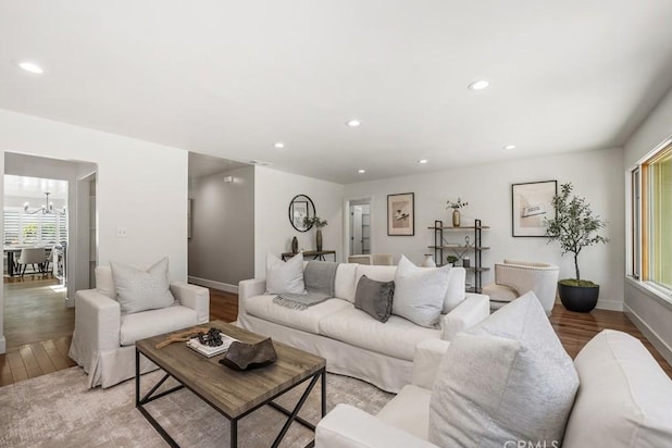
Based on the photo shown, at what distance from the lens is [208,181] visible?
638cm

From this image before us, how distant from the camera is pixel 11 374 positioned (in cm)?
245

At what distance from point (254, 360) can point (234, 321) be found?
8.00ft

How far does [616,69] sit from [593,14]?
32.0 inches

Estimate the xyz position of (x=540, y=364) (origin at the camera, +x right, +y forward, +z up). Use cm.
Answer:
(54, 79, -37)

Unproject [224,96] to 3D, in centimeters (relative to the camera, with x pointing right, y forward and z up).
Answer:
(-92, 250, 106)

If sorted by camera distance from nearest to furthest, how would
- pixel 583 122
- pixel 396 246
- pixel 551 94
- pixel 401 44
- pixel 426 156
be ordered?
1. pixel 401 44
2. pixel 551 94
3. pixel 583 122
4. pixel 426 156
5. pixel 396 246

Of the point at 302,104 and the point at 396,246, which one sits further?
the point at 396,246

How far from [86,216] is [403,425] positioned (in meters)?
5.49

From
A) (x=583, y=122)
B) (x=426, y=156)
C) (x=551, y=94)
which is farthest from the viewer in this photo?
(x=426, y=156)

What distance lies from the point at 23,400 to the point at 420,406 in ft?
8.80

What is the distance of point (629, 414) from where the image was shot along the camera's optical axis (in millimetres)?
621

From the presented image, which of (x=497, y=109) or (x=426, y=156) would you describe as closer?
(x=497, y=109)

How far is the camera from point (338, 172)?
5.77 metres

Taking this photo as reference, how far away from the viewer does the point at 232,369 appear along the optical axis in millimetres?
1662

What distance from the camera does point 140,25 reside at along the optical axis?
1.65 m

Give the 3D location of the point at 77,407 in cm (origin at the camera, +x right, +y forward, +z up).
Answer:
(-172, 201, -122)

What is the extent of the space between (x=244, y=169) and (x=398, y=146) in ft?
9.64

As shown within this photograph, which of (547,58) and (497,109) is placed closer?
(547,58)

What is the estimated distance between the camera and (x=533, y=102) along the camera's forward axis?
264 cm

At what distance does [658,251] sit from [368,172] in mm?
4032

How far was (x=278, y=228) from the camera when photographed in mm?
5742

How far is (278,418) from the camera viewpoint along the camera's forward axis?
190cm
